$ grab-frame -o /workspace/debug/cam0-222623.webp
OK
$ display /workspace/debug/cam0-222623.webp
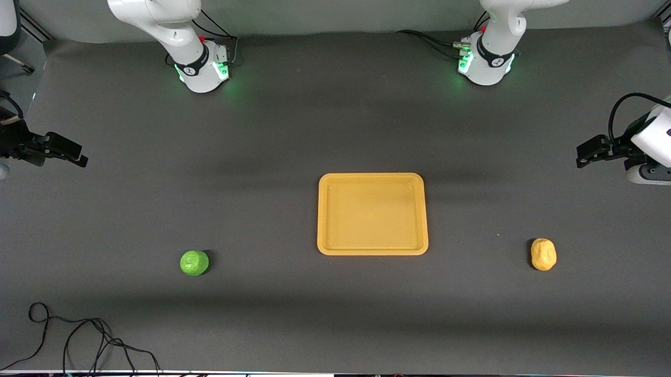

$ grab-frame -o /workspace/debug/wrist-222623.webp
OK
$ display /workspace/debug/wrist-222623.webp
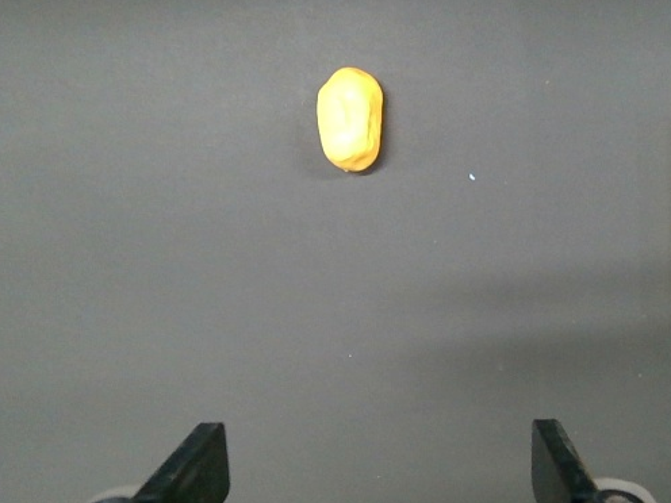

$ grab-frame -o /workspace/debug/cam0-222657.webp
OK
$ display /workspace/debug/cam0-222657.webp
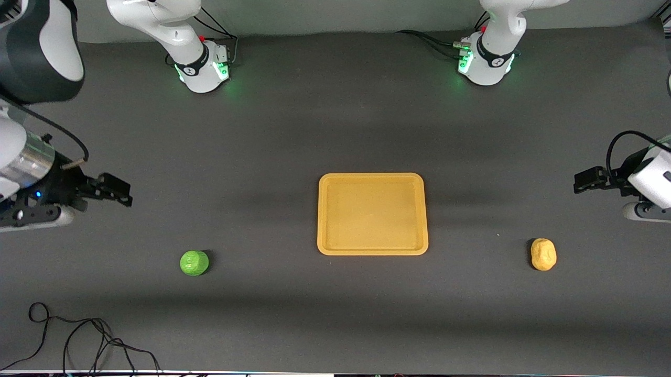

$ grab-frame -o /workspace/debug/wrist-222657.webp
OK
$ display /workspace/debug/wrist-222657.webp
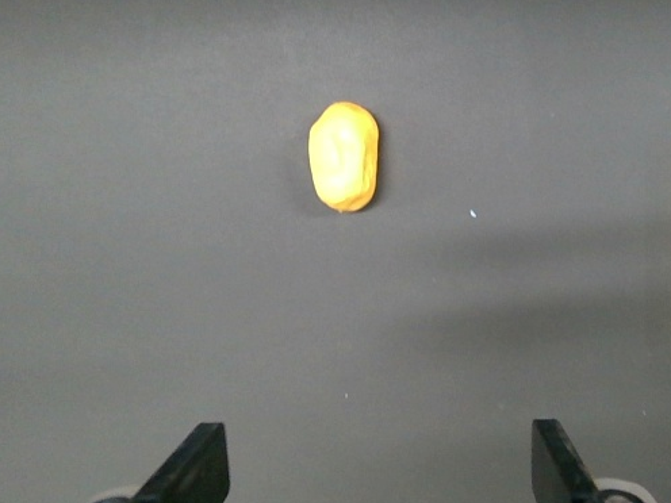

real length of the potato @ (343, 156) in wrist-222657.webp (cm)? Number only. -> 9.3
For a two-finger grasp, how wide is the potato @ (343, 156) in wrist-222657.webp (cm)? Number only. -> 5.9
